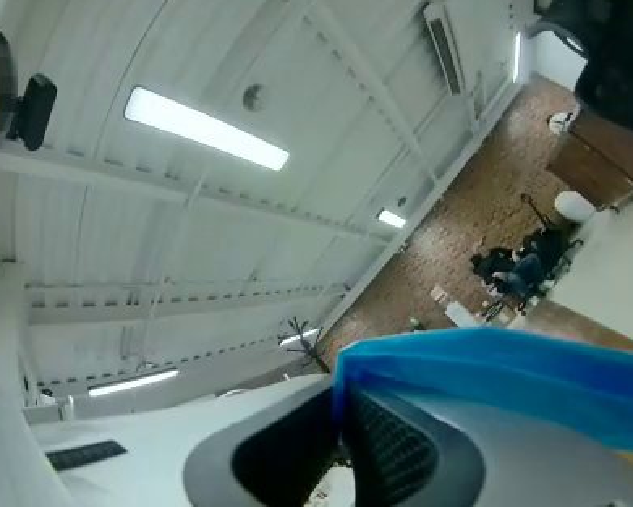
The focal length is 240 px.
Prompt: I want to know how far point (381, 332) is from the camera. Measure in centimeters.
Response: ~494.9 centimeters

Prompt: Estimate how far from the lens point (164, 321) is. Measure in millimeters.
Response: ~2694 millimeters

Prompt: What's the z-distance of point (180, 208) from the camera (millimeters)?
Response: ~1953 millimeters

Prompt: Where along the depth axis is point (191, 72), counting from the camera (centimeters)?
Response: ~130.8 centimeters

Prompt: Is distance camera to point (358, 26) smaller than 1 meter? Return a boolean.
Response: false

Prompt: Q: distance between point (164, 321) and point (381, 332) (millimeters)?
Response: ~4019 millimeters

